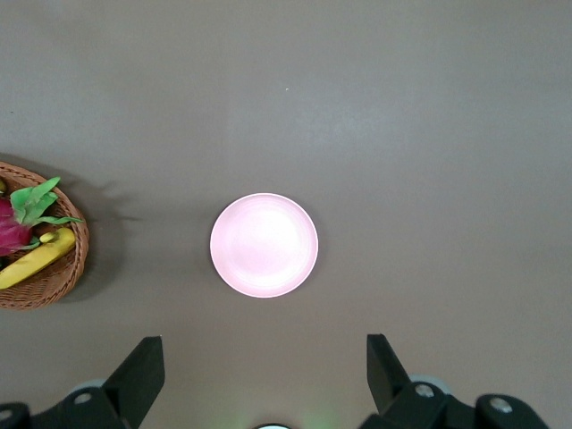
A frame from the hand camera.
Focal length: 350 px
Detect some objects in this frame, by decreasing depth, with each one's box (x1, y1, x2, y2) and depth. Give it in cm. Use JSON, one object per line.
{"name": "pink plate", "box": [210, 193, 318, 298], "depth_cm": 64.7}
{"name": "brown wicker basket", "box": [0, 161, 88, 310], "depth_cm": 61.4}
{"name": "yellow banana", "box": [0, 228, 75, 290], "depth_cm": 56.5}
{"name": "pink dragon fruit", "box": [0, 177, 81, 257], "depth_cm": 53.5}

